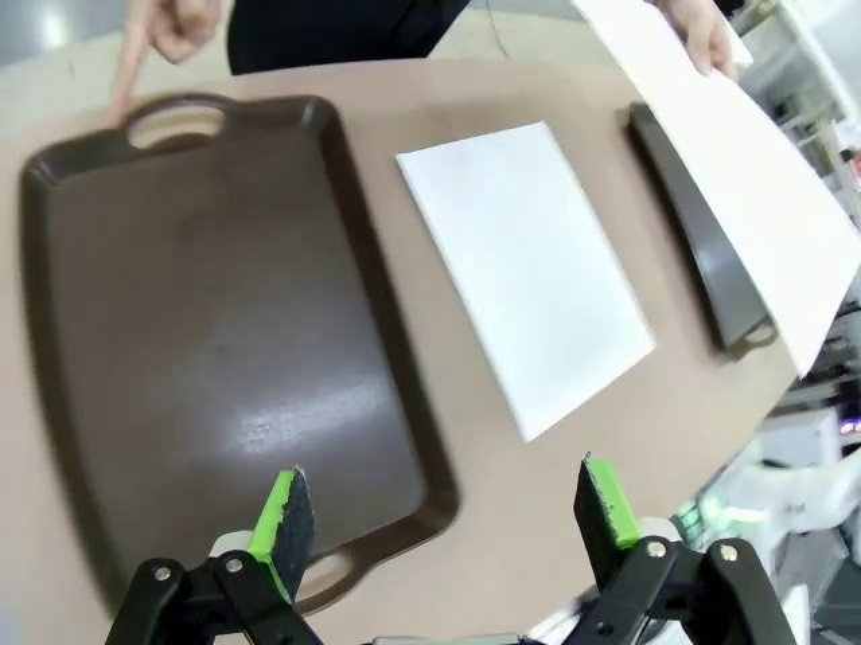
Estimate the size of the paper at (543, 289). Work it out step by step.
Actual size ≈ 30.1 cm
Endpoints: (475, 138), (591, 395)
Apparent size = √((591 - 475)² + (395 - 138)²) = 282 px
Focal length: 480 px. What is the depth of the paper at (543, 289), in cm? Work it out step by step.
Distance = focal length × actual size / apparent size = 480 × 30.1 / 282 = 51.2 cm
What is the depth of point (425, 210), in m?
0.444
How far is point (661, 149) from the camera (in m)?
0.643
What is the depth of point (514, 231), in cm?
48.5
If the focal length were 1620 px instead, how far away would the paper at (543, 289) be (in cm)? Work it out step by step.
Distance = focal length × actual size / apparent size = 1620 × 30.1 / 282 = 172.9 cm
